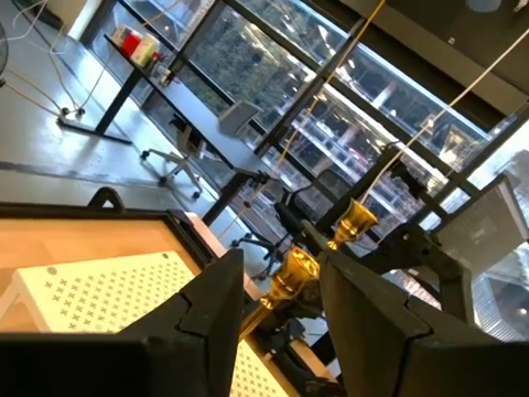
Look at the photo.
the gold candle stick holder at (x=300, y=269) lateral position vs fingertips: 26 mm right
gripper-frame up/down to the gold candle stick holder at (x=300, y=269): 74 mm down
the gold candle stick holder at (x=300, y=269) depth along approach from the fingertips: 121 mm
